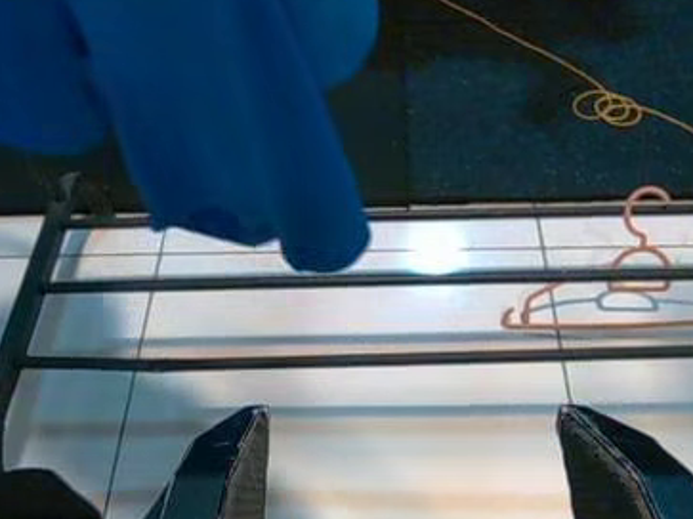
Can you tell if the surface at 514,233 is more than 200 centimeters away from the camera? Return a boolean.

False

How far does the camera sit from the surface at 678,203?

About 108 centimeters.

From the camera, how far is the surface at 445,161?

About 121 centimeters.

